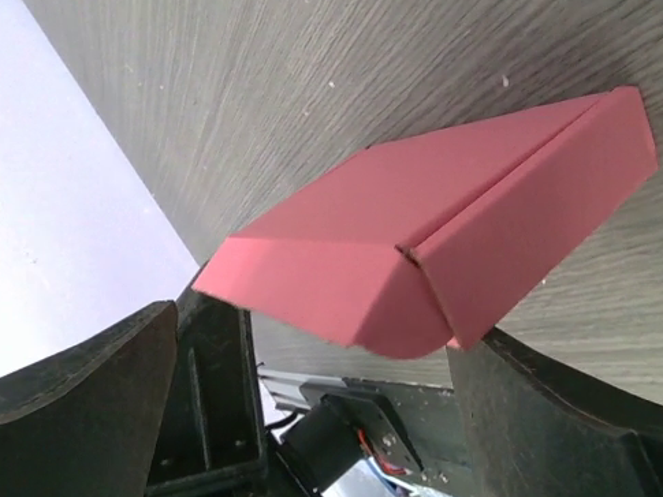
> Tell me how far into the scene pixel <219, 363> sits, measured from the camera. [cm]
21.4
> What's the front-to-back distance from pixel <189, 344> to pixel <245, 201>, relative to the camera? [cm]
21.2
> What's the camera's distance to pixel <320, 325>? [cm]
11.9
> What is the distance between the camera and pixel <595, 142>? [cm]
12.9
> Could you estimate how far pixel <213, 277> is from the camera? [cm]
20.2
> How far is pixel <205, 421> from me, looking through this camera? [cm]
21.2
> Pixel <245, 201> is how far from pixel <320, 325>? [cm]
31.2
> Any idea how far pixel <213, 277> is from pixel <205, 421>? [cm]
5.9
